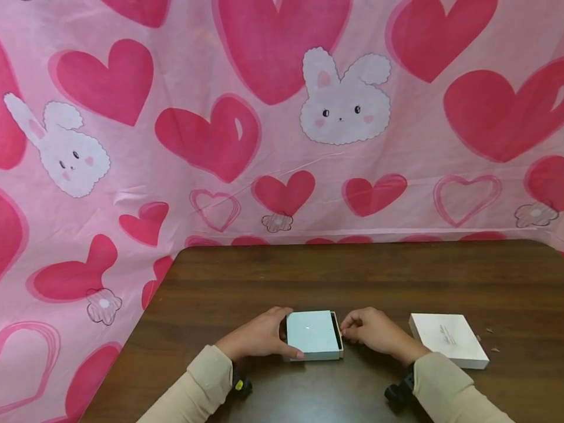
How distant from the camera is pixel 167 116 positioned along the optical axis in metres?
0.561

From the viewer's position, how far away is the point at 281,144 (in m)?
0.604

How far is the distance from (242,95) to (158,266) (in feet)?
1.821

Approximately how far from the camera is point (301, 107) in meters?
0.557

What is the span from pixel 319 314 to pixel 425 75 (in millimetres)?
558

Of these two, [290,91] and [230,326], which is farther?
[230,326]

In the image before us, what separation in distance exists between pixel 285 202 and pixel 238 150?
0.647 ft

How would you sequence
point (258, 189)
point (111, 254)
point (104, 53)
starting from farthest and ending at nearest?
1. point (258, 189)
2. point (111, 254)
3. point (104, 53)

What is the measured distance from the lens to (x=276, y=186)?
0.676 metres

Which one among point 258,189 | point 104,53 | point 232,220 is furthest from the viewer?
point 232,220

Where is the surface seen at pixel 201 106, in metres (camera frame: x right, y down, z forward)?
(-0.177, -0.255, 0.582)

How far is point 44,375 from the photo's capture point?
1.295 feet

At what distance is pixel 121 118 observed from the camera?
20.52 inches

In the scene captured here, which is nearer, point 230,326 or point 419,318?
point 419,318

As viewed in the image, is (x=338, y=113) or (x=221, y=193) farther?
(x=221, y=193)

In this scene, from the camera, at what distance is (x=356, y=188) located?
2.236ft

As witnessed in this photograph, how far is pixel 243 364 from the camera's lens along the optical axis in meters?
0.553

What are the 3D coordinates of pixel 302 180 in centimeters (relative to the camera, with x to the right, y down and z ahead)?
(4.8, -8.5, 66.5)

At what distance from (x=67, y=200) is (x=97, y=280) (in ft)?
0.648

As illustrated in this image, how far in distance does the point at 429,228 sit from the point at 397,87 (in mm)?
419

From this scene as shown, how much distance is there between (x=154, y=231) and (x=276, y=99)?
482 mm

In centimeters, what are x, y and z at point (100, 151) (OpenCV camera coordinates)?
(-37.9, -13.9, 54.2)

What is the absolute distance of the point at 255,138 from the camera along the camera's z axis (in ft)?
1.948
